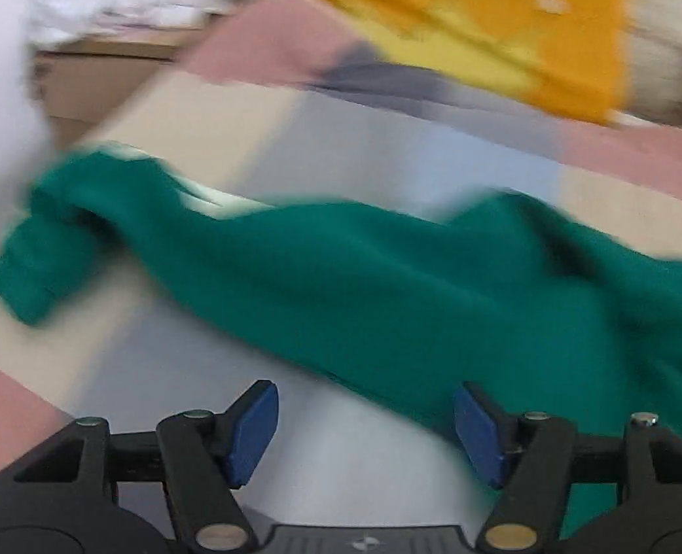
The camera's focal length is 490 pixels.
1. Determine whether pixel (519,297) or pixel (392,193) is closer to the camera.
pixel (519,297)
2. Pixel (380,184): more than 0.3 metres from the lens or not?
Yes.
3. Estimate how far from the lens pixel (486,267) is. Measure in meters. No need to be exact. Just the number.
0.34
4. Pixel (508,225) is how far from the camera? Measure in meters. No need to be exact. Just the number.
0.35
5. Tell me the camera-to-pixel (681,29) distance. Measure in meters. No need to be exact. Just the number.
0.65
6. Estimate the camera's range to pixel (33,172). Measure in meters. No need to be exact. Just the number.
0.94
